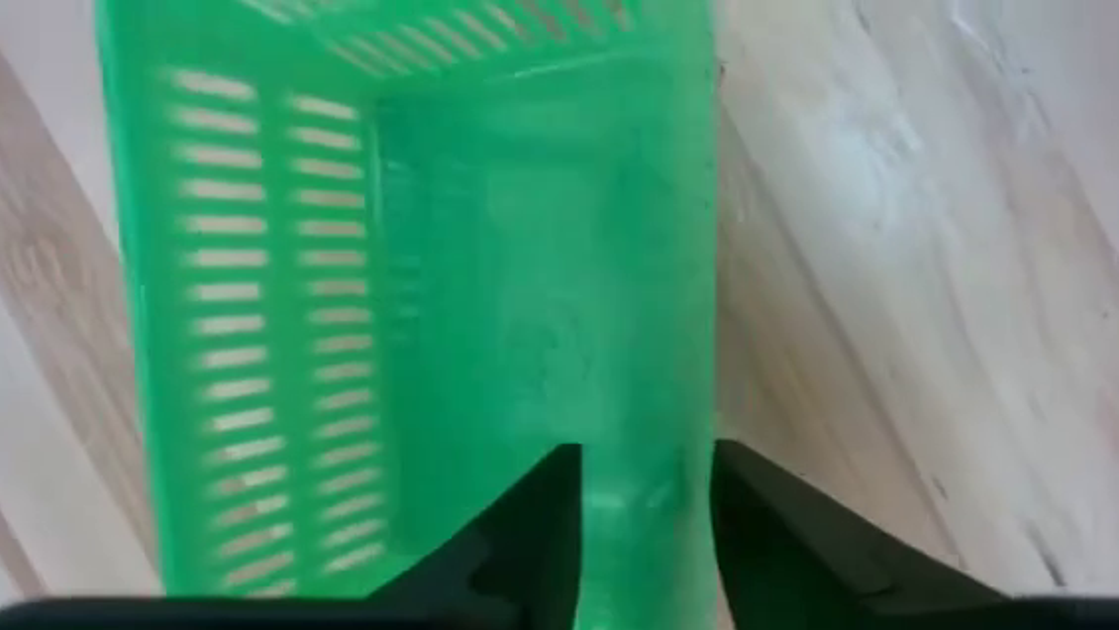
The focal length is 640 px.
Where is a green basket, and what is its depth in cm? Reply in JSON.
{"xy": [416, 167], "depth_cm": 15.2}
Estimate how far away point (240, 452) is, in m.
0.136
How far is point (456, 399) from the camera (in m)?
0.159
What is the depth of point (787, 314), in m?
0.143
